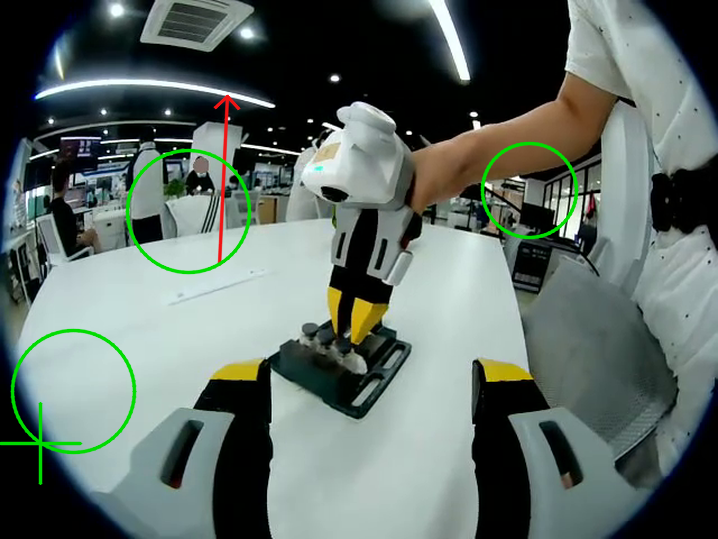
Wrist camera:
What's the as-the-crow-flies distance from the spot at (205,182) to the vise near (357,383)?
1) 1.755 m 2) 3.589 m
2
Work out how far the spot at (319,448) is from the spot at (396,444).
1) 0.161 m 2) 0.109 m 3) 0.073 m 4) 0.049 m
3
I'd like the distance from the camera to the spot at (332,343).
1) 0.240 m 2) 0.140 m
1
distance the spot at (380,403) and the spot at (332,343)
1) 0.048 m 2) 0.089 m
2
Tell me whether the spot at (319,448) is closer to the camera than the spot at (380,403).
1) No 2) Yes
2
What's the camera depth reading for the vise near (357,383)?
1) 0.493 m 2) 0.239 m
2
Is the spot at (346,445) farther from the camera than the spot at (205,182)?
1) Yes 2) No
2
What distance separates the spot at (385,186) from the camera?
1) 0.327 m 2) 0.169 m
2
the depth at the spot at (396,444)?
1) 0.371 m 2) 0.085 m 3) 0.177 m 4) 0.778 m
3
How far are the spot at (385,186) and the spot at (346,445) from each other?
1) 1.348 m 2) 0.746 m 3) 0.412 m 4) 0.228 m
4
